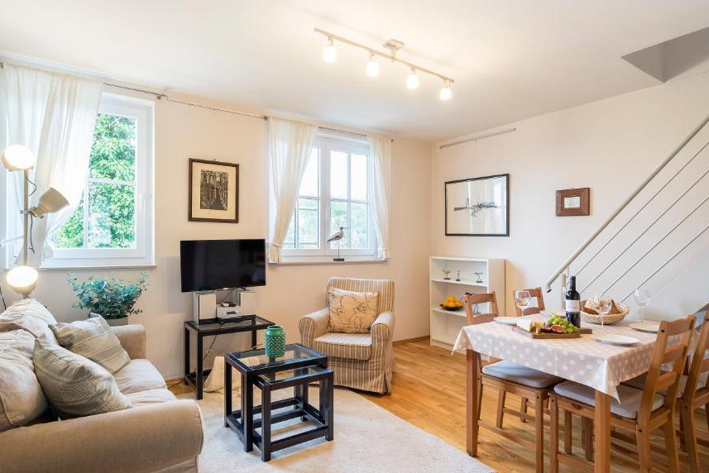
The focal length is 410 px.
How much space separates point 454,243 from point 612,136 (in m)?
1.99

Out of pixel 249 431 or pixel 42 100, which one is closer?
pixel 249 431

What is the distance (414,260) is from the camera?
17.2 feet

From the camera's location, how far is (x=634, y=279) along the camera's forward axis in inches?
142

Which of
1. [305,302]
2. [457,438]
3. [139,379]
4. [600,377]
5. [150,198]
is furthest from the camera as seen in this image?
[305,302]

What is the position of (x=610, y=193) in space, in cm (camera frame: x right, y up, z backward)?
(227, 38, -380)

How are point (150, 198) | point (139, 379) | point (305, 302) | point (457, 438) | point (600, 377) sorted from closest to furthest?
point (600, 377) → point (139, 379) → point (457, 438) → point (150, 198) → point (305, 302)

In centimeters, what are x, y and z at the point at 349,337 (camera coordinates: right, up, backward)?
(-5, -88, -359)

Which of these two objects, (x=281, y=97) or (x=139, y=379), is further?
(x=281, y=97)

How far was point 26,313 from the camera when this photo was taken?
2.04m

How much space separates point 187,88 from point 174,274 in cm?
160

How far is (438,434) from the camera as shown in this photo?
106 inches

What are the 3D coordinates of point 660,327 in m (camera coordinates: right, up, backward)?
(1.30, -0.39, -1.83)

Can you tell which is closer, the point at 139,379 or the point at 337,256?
the point at 139,379

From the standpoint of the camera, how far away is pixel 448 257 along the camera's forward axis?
4916 millimetres

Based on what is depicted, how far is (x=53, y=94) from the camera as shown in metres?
2.96

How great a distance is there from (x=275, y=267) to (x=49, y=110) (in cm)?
223

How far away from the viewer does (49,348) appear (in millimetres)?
1557

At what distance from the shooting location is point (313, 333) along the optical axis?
3542mm

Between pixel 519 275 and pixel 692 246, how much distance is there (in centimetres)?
149

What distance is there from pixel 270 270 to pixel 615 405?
117 inches

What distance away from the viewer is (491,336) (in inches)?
89.6

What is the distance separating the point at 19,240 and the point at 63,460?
2.35 m
